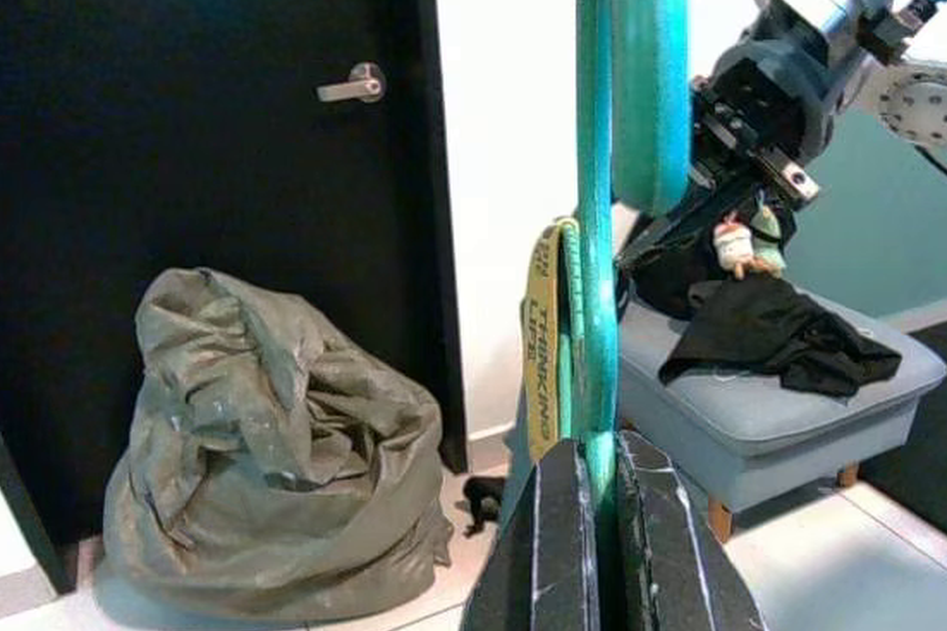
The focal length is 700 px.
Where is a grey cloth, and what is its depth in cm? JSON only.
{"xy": [274, 487], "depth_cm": 99.8}
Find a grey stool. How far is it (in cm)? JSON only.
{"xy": [751, 439], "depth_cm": 114.8}
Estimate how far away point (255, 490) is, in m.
1.000
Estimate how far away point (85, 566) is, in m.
1.144
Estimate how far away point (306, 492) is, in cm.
100.2
